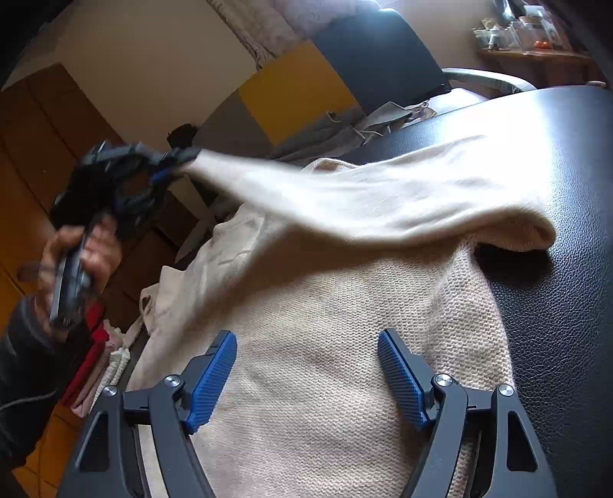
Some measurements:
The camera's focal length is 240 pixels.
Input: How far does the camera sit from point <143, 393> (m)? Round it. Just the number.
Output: 0.06
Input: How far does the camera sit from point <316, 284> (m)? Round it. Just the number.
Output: 0.18
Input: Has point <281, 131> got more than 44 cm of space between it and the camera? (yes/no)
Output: yes
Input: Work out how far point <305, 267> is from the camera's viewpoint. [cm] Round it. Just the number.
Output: 20
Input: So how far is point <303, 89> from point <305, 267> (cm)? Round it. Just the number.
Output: 85
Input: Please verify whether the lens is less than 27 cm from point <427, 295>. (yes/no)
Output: yes
